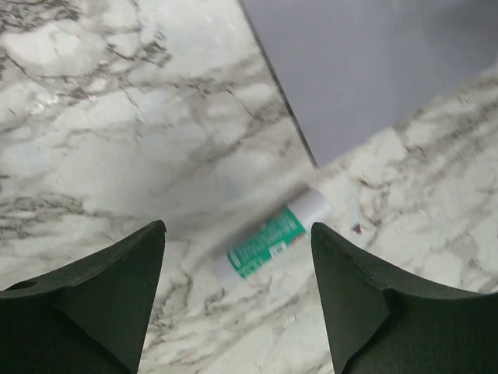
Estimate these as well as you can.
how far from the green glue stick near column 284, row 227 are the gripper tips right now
43 mm.
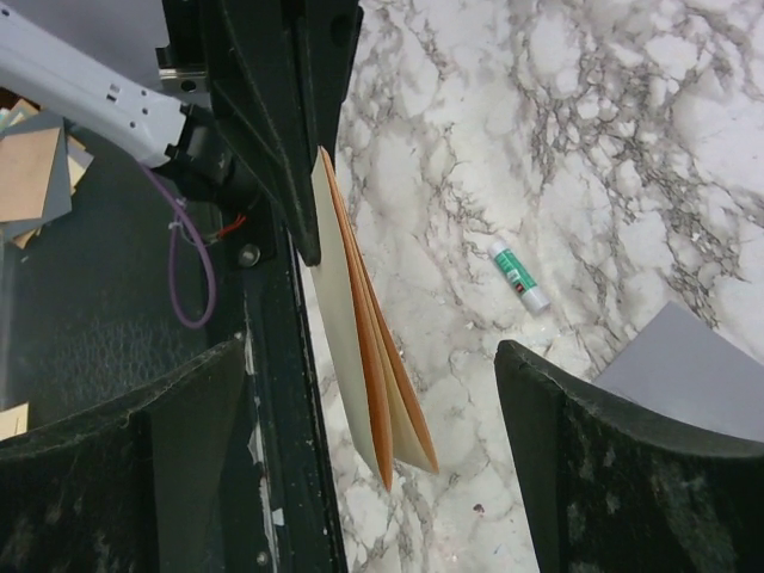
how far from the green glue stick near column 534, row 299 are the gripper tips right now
331 mm.
